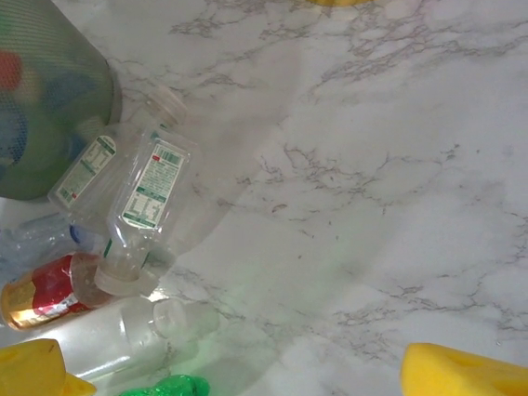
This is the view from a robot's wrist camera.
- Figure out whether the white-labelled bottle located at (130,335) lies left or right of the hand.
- Left.
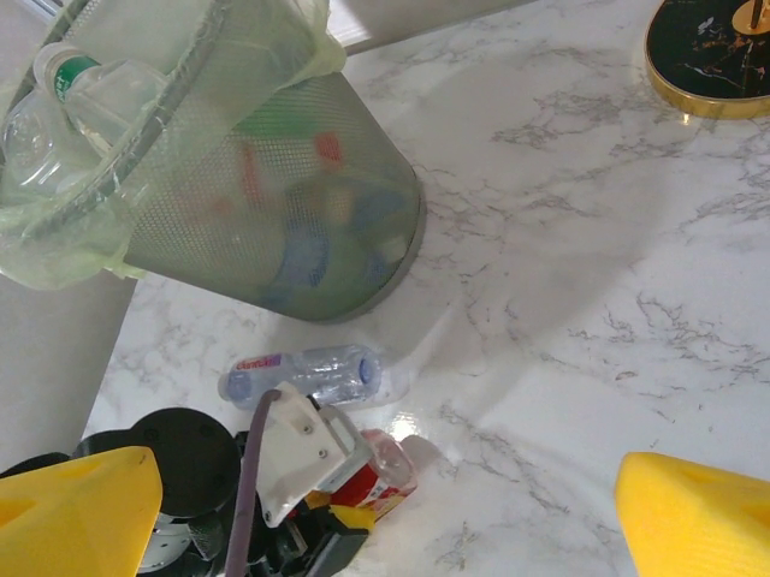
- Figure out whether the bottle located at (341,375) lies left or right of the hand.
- Left.
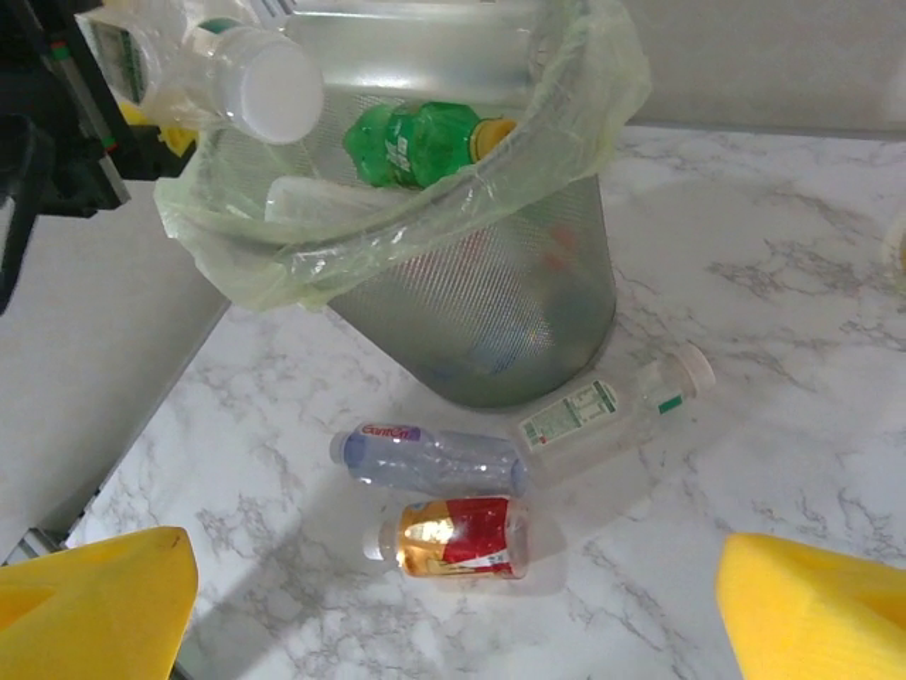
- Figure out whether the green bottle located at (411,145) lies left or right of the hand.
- Left.
